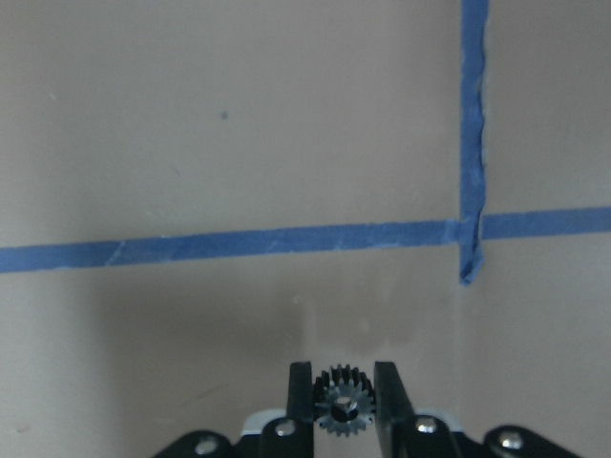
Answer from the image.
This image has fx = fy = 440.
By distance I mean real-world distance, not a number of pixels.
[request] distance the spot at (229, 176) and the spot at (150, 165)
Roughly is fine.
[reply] 3 centimetres
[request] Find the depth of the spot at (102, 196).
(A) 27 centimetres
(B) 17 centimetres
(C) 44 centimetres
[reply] B
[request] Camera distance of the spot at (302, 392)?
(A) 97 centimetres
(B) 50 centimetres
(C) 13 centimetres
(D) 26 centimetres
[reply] C
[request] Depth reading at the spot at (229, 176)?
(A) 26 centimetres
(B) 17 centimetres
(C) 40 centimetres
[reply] B
